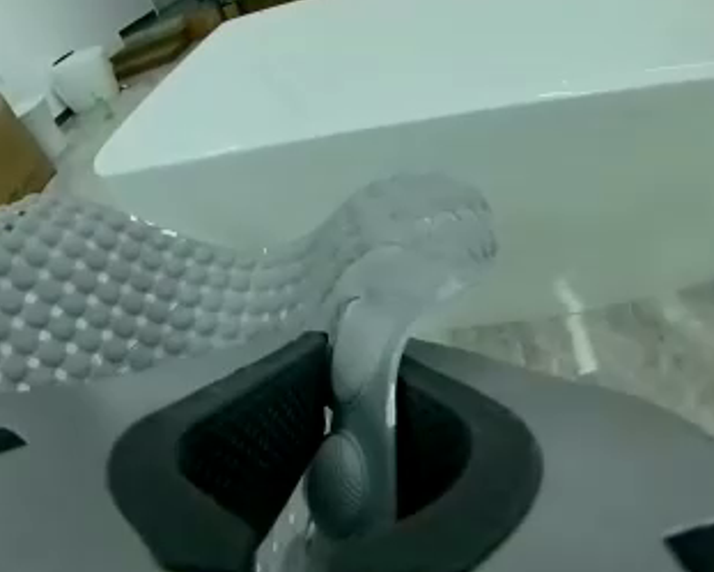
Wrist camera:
[INFO] point (483, 122) depth value: 0.331 meters
[INFO] d(point (184, 157), point (607, 288)): 0.807 meters
[INFO] point (352, 428) range from camera: 0.111 meters
[INFO] which farther point (184, 157) or point (607, 288): point (607, 288)
[INFO] point (40, 138) depth estimate: 1.666 meters
